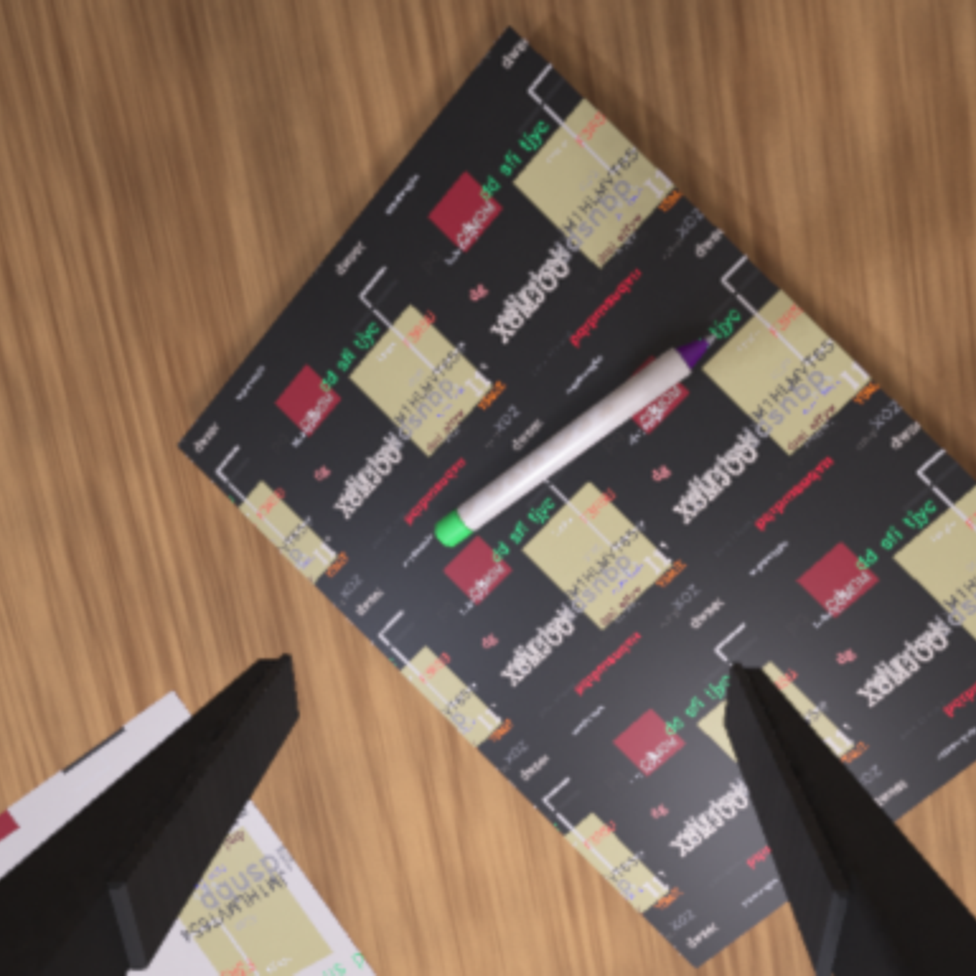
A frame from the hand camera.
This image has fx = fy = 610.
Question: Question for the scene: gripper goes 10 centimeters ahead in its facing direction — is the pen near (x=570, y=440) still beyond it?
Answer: no

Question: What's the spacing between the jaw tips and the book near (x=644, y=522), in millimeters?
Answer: About 77 millimeters from the book near (x=644, y=522).

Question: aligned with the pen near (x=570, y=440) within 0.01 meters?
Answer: no

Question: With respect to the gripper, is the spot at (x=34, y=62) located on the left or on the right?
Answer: It's left for the spot at (x=34, y=62).

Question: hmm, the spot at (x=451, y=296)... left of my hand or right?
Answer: Left.

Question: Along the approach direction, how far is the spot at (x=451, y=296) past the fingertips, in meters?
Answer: Roughly 0.091 meters.

